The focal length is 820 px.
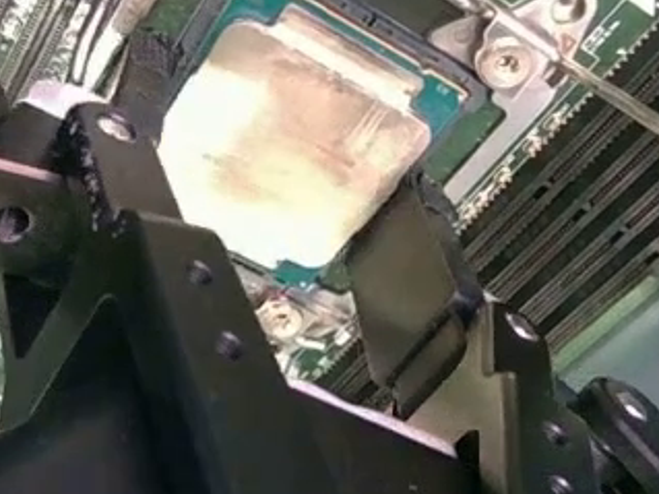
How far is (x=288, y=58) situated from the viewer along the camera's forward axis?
136 mm

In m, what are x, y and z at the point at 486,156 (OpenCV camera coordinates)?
(0.029, -0.017, 0.158)

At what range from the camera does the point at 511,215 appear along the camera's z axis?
168 millimetres

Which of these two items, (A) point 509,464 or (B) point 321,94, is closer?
(A) point 509,464

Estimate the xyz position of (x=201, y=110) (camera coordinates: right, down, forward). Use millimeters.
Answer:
(-22, -24, 140)

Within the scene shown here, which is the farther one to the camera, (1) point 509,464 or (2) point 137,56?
(2) point 137,56

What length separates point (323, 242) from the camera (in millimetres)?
159

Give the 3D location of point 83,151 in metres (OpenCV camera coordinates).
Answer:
(-0.032, -0.012, 0.103)

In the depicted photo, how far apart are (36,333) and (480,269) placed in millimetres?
102

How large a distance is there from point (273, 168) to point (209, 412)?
0.276ft

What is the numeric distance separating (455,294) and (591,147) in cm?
5.2

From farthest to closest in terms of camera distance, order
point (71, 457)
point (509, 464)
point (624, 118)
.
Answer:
1. point (624, 118)
2. point (509, 464)
3. point (71, 457)

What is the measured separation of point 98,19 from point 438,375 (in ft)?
0.263

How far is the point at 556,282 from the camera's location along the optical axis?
7.10 inches

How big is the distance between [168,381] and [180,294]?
10 millimetres

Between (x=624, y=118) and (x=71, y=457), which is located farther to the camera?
(x=624, y=118)

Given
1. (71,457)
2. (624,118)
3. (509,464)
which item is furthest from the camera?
(624,118)

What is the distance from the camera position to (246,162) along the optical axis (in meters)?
0.147

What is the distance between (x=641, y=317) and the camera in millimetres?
188

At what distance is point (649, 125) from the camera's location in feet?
0.520

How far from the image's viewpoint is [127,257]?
0.086 meters

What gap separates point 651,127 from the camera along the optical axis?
0.159 meters
